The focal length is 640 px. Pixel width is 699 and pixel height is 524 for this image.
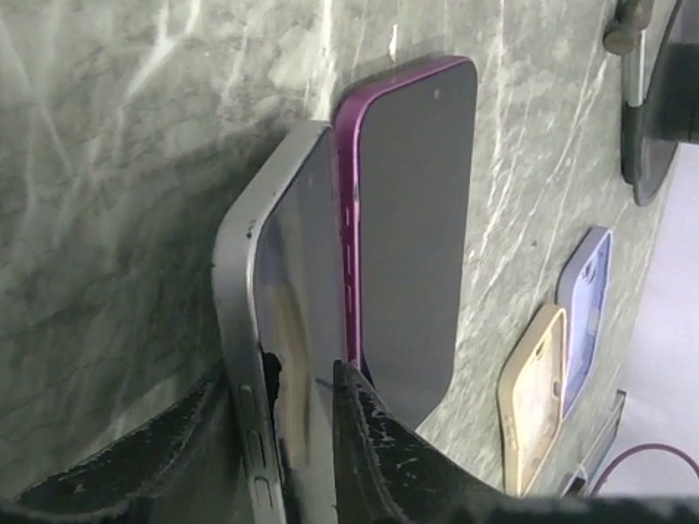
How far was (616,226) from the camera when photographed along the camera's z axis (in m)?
0.524

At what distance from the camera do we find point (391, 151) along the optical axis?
0.615 feet

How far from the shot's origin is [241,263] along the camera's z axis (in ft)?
0.385

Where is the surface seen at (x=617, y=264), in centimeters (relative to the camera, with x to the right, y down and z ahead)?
(23.8, 0.3, 57.7)

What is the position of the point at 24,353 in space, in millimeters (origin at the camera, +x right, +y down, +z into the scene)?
(-62, 17, 116)

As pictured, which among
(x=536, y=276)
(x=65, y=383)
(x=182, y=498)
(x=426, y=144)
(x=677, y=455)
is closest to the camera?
(x=182, y=498)

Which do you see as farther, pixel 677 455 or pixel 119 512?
pixel 677 455

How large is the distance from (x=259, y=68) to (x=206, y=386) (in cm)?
7.6

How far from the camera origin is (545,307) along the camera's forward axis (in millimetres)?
401

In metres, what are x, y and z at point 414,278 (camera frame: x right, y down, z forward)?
(0.023, 0.006, 0.223)

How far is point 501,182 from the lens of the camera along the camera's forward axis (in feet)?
0.967

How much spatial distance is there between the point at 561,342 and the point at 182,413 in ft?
1.222

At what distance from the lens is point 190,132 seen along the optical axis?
137 mm

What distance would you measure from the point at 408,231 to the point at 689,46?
44.9 cm

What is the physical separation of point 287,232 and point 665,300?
77.5 cm

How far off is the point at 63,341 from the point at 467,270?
0.200m

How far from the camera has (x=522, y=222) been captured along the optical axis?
33.2cm

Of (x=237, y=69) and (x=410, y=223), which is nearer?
(x=237, y=69)

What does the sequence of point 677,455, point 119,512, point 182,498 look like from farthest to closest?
point 677,455 > point 182,498 > point 119,512

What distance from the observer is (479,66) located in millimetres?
246

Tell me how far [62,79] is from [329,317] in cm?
8.8

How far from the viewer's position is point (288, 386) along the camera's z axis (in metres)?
0.139

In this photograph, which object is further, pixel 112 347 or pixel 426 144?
pixel 426 144
